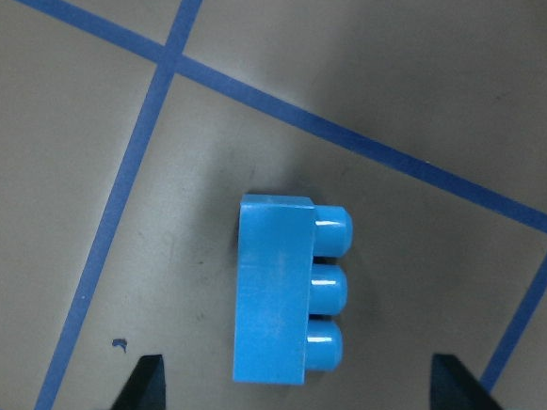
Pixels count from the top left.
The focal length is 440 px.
distance from the surface at (24,236) to the surface at (497,6), in millimeters? Roughly 276 mm.
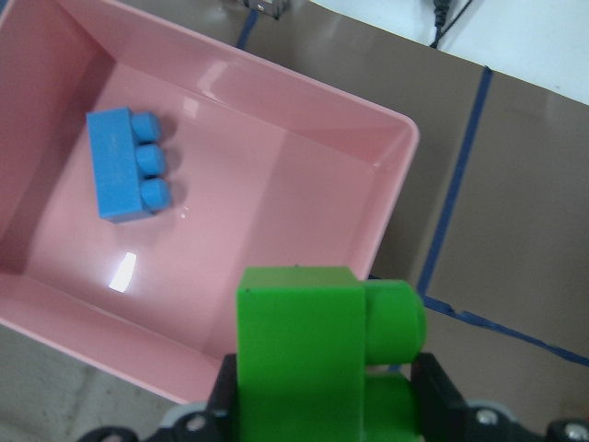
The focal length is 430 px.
distance from the surface at (423,77) to the surface at (352,82), in millimeters? Roughly 70 mm.
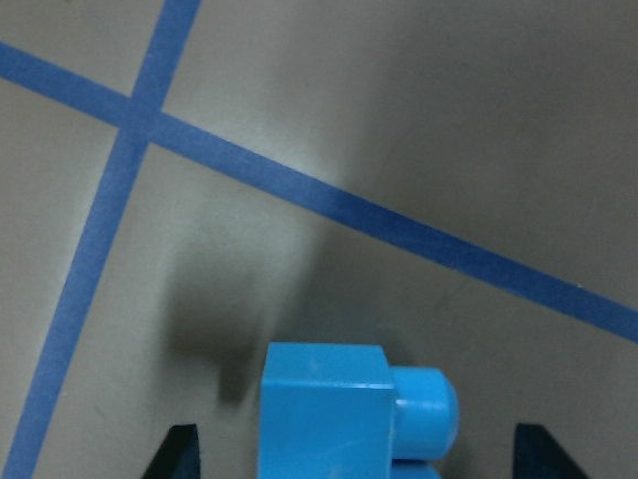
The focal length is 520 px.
distance from the surface at (268,350) to the surface at (148,237), in millimeters? Roughly 51 mm.
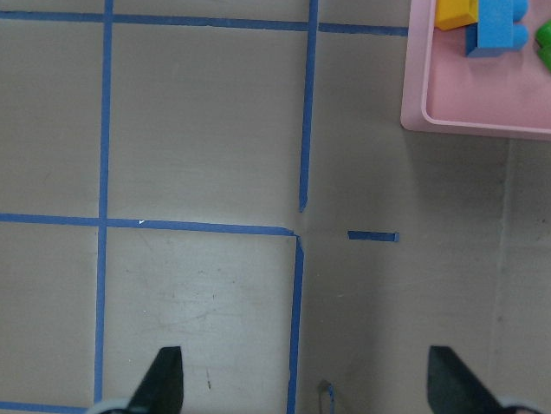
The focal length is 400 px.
distance from the surface at (204,167) to the surface at (536,310), in millimeters? Roughly 434 mm.
